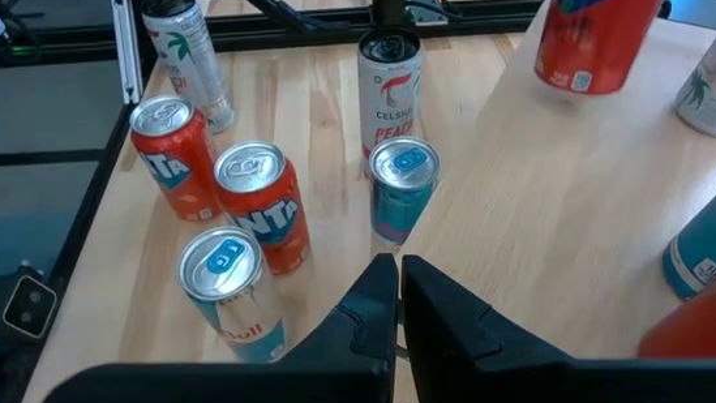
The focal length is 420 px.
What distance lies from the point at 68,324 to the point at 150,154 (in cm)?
17.3

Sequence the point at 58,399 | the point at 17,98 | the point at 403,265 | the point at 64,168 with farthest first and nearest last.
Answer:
the point at 17,98
the point at 64,168
the point at 403,265
the point at 58,399

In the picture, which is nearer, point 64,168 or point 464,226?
point 464,226

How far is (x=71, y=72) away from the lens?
217.3 cm

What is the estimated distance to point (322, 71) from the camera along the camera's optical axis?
61.0 centimetres

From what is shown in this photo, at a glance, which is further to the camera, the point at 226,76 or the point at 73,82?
the point at 73,82

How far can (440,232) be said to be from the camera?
0.25 meters

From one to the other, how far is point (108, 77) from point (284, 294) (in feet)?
1.45

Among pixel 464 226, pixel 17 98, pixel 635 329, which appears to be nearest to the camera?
pixel 635 329

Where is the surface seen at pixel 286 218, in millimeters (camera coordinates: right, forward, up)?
(-57, 343, -14)

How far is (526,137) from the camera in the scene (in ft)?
0.99

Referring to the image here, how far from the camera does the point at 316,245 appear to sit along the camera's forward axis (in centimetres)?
42.5

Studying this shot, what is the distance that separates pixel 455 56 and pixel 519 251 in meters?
0.45

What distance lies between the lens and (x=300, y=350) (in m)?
0.06

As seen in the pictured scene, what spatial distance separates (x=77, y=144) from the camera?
182.2cm

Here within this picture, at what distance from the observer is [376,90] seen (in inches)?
14.73

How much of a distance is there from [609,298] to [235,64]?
575 mm

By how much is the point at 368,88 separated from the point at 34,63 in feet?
1.92

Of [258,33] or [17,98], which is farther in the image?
[17,98]

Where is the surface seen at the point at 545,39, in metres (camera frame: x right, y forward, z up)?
(0.133, 0.296, 0.114)

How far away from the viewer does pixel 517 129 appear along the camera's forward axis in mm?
308

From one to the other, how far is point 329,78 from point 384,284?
1.798 ft

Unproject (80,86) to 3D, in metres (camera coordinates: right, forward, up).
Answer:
(-1.359, 2.089, 0.562)
